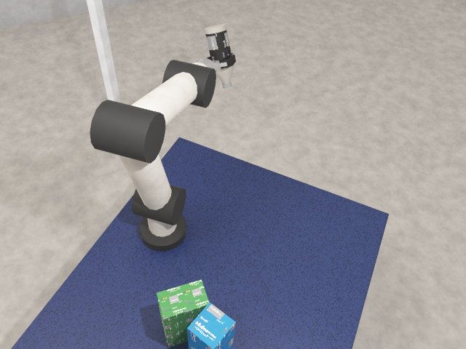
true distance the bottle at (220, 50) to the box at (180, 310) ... 0.782 m
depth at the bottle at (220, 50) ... 1.330 m
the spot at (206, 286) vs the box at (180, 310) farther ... the spot at (206, 286)
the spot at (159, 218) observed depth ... 1.102 m
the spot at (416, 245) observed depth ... 1.971 m
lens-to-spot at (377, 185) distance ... 2.193 m
